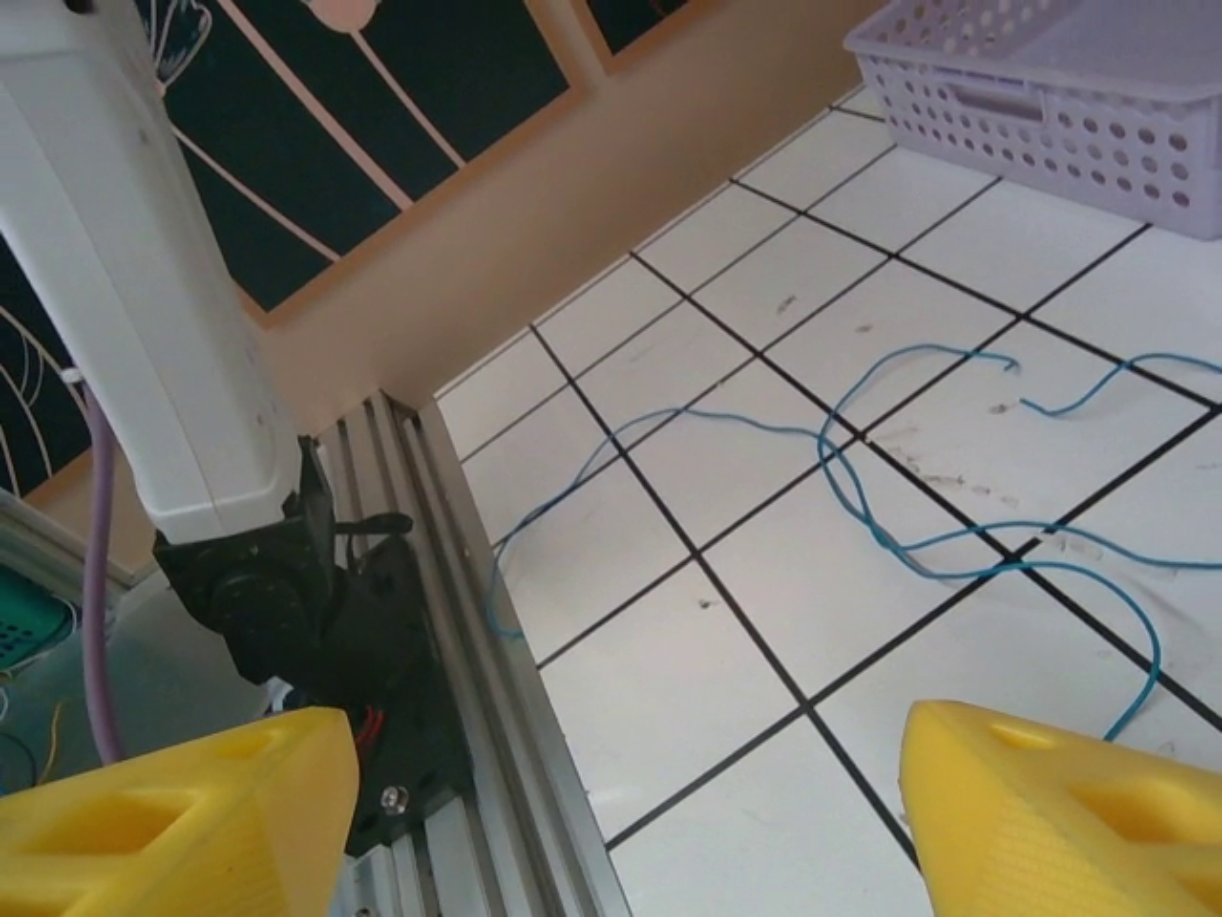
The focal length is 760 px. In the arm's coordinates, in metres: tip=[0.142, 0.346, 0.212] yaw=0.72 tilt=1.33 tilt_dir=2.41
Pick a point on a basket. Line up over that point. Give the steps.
Basket: pixel (1083, 100)
Where the gripper would land: below the picture
Offset right in the picture ~ 0.186 m
Offset up in the picture ~ 0.325 m
Picture right, in the arm's axes = (cos(yaw), sin(yaw)) = (cos(0.72), sin(0.72)) = (0.752, 0.659)
Picture up, in the arm's axes = (-sin(yaw), cos(yaw)) = (-0.659, 0.752)
Move = offset right * picture right + offset up * picture up = 0.186 * (0.752, 0.659) + 0.325 * (-0.659, 0.752) = (-0.074, 0.367) m
New position = tip + move = (0.142, 0.346) + (-0.074, 0.367) = (0.068, 0.713) m
Length of the move = sqrt((-0.074)**2 + 0.367**2) = 0.374 m
Lined up to begin with (within 0.02 m)? 0.374 >= 0.02, so no
